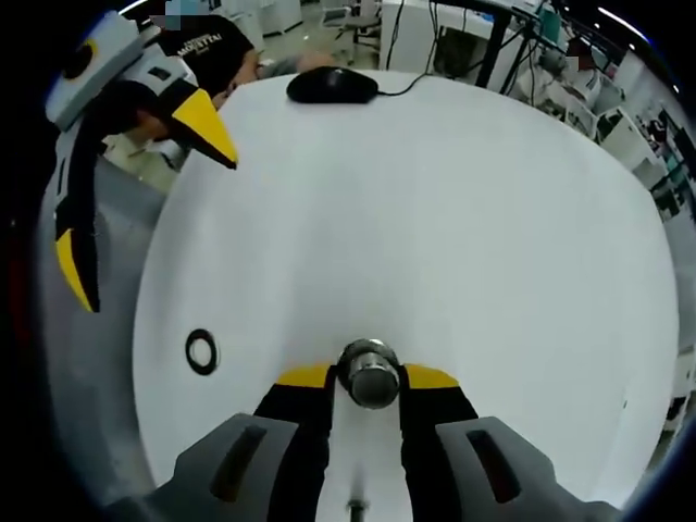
(1) How far into the scene is the large upright bolt at (370,375), counting from the camera? Measure in millimetres. Tell me briefly.
Solution: About 77 mm from the camera.
(2) How far into the scene is point (324,184), counting from the camera? Measure in millimetres. Tell me briefly.
Solution: About 181 mm from the camera.
(3) How far into the scene is point (455,296), counting from the camera? Measure in millimetres. Tell me briefly.
Solution: About 150 mm from the camera.
(4) How far into the scene is point (374,282), counting from the camera? Measure in millimetres. Tell me briefly.
Solution: About 155 mm from the camera.
(5) How far into the scene is point (220,157), counting from the camera? Measure in millimetres. Tell me briefly.
Solution: About 86 mm from the camera.
(6) How far into the scene is point (368,218), counting from the camera? Measure in millimetres. Tell me briefly.
Solution: About 170 mm from the camera.
(7) Point (213,219) — depth? Measure in millimetres. Answer in a sentence.
Solution: That's 176 mm.
(8) Say the depth of point (337,153). Measure in millimetres. Answer in a sentence.
Solution: I'd estimate 192 mm.
